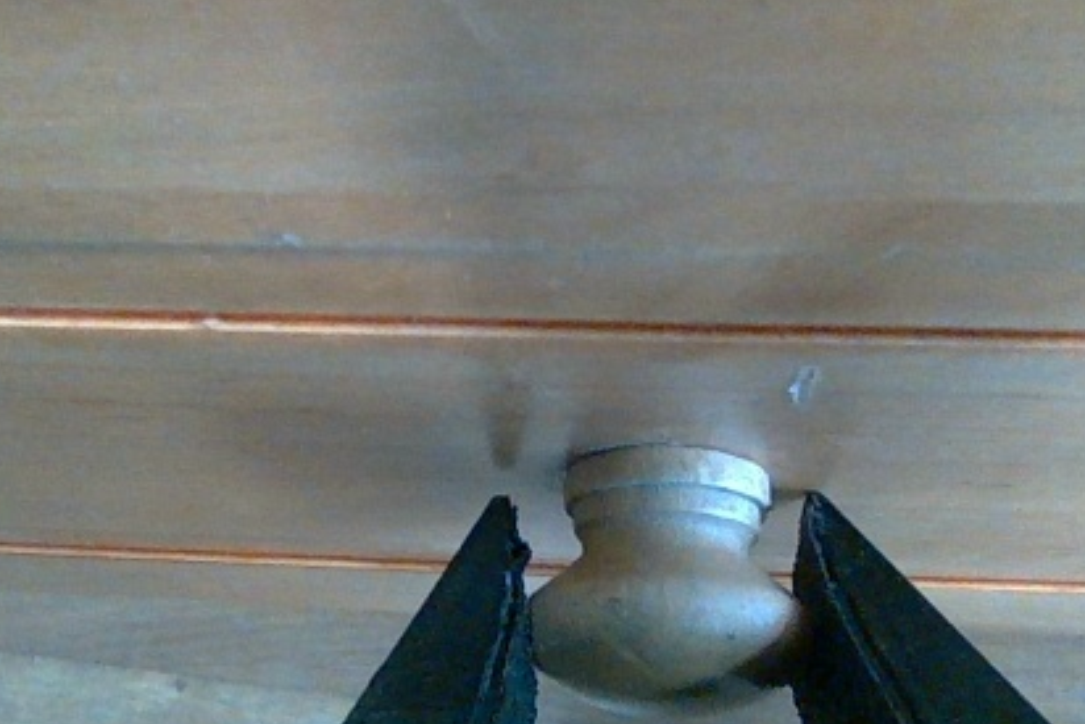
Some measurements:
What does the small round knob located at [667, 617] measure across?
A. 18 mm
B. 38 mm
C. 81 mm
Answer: A. 18 mm
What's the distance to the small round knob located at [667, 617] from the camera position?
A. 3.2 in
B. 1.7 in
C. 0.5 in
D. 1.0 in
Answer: A. 3.2 in
